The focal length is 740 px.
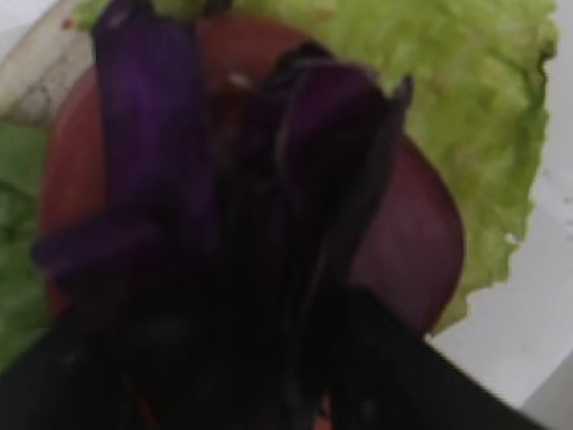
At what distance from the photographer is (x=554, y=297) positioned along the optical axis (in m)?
0.185

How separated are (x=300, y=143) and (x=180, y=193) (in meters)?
0.019

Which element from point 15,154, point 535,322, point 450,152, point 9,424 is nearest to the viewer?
point 9,424

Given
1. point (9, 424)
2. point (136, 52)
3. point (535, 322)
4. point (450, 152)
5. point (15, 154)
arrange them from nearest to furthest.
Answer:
point (9, 424) → point (136, 52) → point (15, 154) → point (450, 152) → point (535, 322)

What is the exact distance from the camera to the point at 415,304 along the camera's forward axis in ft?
0.437

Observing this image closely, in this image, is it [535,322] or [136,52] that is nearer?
[136,52]

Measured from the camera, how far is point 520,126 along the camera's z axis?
5.34 inches

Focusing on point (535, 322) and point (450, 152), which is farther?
point (535, 322)

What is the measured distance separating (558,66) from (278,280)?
8.5 centimetres

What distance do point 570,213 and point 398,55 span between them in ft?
0.205

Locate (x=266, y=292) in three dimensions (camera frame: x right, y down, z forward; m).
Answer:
(-0.003, 0.011, 0.109)

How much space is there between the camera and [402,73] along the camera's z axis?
141mm

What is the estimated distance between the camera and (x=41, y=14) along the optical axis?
13.8 centimetres

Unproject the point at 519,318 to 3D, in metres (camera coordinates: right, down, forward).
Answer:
(0.055, 0.024, 0.186)

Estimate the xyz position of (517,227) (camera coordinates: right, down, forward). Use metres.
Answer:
(0.043, 0.002, 0.144)

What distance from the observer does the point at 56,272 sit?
0.102 m

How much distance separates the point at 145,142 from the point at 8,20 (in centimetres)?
5.6

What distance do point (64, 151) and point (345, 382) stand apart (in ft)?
0.188

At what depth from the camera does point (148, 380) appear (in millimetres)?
111

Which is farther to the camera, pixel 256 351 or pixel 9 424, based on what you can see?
pixel 256 351

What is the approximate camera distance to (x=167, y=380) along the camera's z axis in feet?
0.364

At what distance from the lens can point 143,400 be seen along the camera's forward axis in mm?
115

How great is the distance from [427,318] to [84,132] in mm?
68
